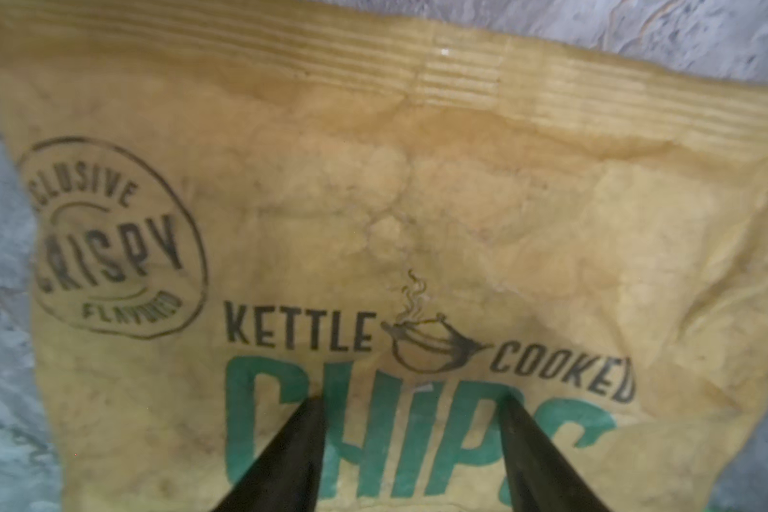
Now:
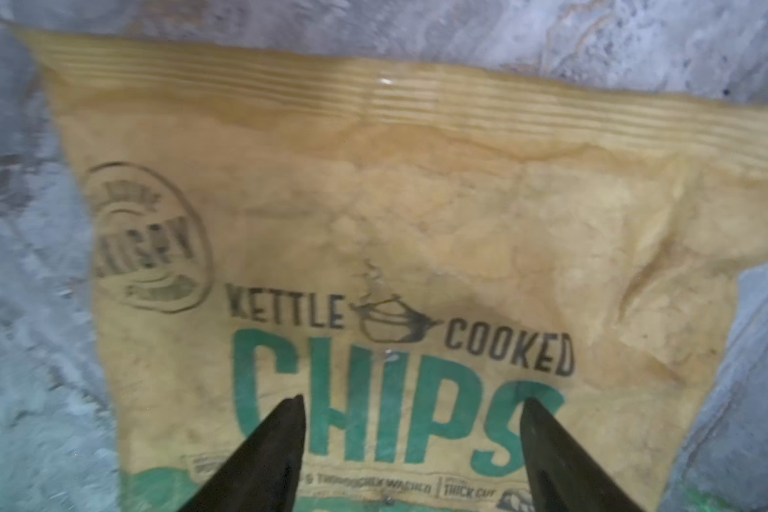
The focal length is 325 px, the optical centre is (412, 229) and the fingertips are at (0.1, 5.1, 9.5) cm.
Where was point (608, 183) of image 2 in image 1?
[693, 189]
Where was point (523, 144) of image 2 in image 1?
[597, 139]
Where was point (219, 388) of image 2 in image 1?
[206, 425]
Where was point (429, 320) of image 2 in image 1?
[477, 345]
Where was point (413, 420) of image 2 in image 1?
[439, 452]
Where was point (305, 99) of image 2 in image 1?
[337, 69]
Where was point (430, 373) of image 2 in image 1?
[466, 399]
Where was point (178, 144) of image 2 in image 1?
[165, 117]
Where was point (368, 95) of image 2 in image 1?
[417, 69]
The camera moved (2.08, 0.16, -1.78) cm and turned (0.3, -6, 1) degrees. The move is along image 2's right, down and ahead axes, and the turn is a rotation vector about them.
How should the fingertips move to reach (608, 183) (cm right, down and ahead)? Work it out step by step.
Match in image 1: (693, 189)
Lens distortion: small
With the camera's turn undone = (693, 189) rotated by (-0.3, 6, -1) degrees = (758, 181)
Disparity in x = 758 - 608 = 150 px
Pixels from centre = 758 - 412 = 346 px
Depth = (focal length * move right - pixels from centre * move ahead) / disparity = (325 * 2.08 - 346 * (-1.78)) / 150 = (676 - (-615.88)) / 150 = 1291.88 / 150 = 8.6 cm
Right of the camera = (x - centre x) * depth / focal length = (608 - 412) * 8.6 / 325 = 5.2 cm
Down from the camera = (y - centre y) * depth / focal length = (183 - 229) * 8.6 / 325 = -1.2 cm
Offset = (right, down, depth) - fingertips = (5.2, -1.2, 8.6) - (0.1, 5.1, 9.5) = (5.1, -6.3, -0.9) cm
Would the fingertips close on that exact spot? no
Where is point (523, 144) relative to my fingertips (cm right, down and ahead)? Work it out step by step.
Match in image 1: (597, 139)
Lens distortion: small
With the camera's turn undone = (597, 139) rotated by (-0.3, 6, -1) degrees = (643, 131)
Disparity in x = 643 - 523 = 120 px
Pixels from centre = 643 - 412 = 231 px
Depth = (focal length * move right - pixels from centre * move ahead) / disparity = (325 * 2.08 - 231 * (-1.78)) / 120 = (676 - (-411.18)) / 120 = 1087.18 / 120 = 9.1 cm
Right of the camera: about 3.1 cm
Down from the camera: about -2.2 cm
Offset = (right, down, depth) - fingertips = (3.1, -2.2, 9.1) - (0.1, 5.1, 9.5) = (3.0, -7.3, -0.4) cm
Would the fingertips close on that exact spot? no
